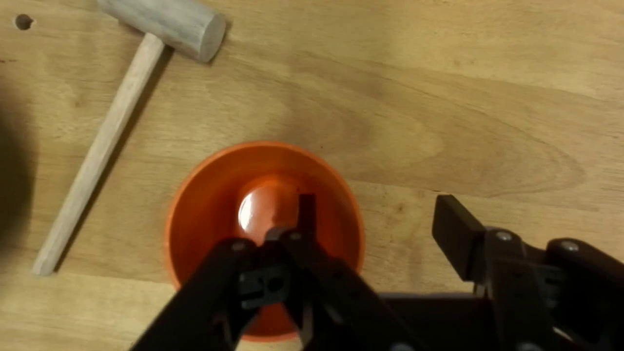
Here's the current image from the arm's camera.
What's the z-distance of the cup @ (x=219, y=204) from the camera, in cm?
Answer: 18.7 cm
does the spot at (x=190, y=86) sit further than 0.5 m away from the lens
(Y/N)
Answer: N
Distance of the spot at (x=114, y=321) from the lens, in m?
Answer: 0.215 m
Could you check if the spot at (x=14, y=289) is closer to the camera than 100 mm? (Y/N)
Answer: N
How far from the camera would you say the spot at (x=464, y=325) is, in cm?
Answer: 8.5 cm
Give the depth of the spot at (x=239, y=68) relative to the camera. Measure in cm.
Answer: 22.1 cm
